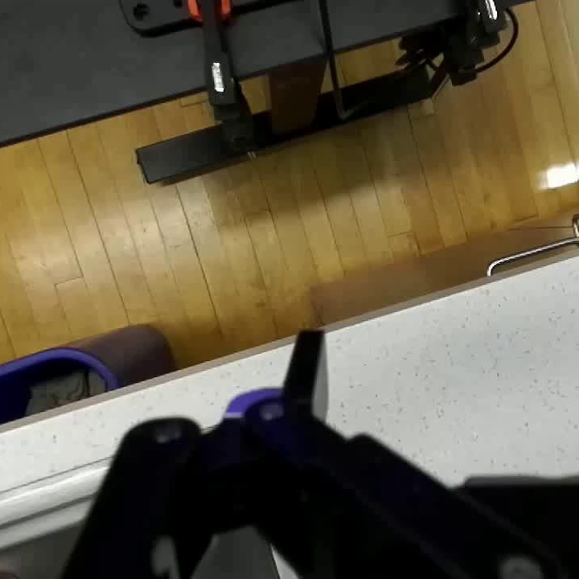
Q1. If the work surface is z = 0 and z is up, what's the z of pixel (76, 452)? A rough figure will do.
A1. around 0.00 meters

